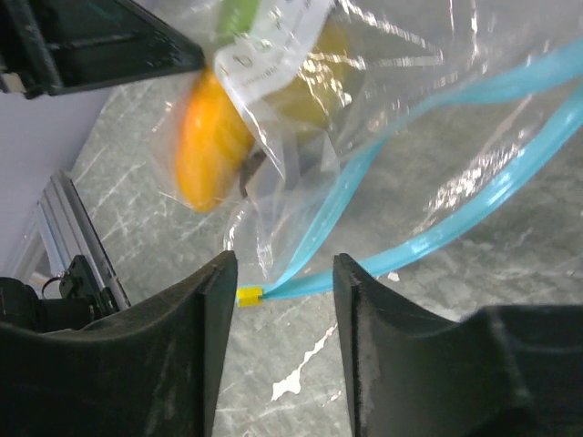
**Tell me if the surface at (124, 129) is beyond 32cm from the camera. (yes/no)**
yes

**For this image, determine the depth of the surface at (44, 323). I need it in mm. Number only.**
404

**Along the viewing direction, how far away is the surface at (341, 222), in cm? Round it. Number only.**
30

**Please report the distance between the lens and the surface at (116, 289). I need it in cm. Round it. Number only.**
46

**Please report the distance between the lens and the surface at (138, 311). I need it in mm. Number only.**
85

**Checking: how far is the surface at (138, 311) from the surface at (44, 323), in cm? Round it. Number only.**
42

